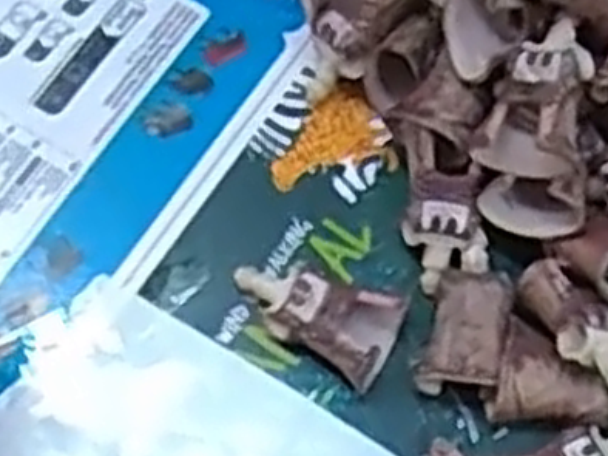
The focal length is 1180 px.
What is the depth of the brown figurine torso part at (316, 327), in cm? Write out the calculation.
Endpoints: (238, 268), (384, 366)
Actual span ≈ 5.0 cm
Span in pixels = sqrt((384 - 238)^2 + (366 - 268)^2) = 176 px
Depth = focal length * actual span / span in pixels = 1180 * 5.0 / 176 = 33.5 cm
